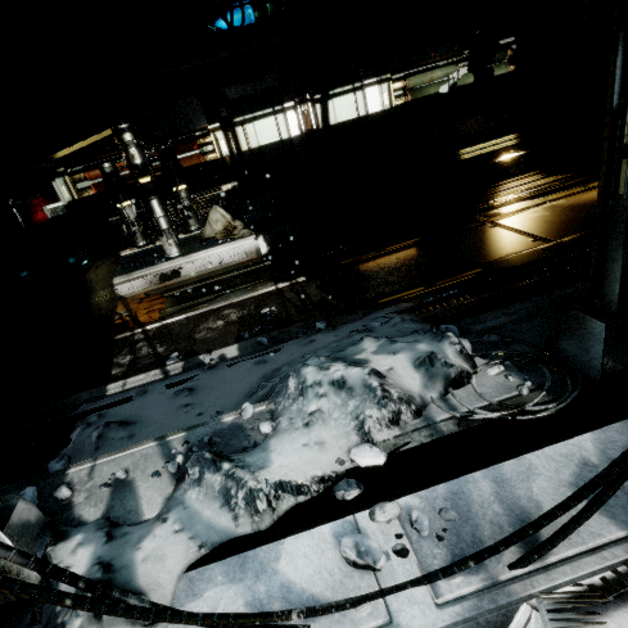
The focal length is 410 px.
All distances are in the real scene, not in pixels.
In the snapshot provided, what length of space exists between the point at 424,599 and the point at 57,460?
11.3ft

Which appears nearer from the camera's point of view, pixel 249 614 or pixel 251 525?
pixel 249 614

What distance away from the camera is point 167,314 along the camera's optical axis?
265 inches

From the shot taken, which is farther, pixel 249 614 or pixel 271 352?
pixel 271 352

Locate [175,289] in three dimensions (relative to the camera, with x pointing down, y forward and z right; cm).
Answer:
(-45, 763, -261)

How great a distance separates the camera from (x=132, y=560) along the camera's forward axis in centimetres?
204

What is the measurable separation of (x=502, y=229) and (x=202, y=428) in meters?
5.42

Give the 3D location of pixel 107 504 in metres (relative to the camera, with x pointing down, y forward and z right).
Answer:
(1.22, 2.55, -1.33)

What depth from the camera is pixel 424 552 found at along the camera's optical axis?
185 cm

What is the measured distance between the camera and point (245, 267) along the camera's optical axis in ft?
25.5

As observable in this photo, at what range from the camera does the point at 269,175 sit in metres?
9.40

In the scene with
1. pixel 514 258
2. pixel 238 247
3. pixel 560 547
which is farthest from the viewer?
pixel 238 247

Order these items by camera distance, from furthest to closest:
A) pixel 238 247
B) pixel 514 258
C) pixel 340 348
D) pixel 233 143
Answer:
1. pixel 233 143
2. pixel 238 247
3. pixel 514 258
4. pixel 340 348

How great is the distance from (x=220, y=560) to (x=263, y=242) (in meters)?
6.51

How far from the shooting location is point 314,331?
4.65m

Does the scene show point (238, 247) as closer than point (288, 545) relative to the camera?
No

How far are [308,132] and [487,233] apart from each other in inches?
184

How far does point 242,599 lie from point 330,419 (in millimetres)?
1096

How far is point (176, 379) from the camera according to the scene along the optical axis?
182 inches

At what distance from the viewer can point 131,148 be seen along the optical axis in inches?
284

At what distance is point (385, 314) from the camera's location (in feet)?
15.7

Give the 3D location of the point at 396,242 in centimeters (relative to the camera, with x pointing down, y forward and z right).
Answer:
(-122, 712, 139)

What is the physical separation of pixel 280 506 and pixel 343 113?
8.96 meters
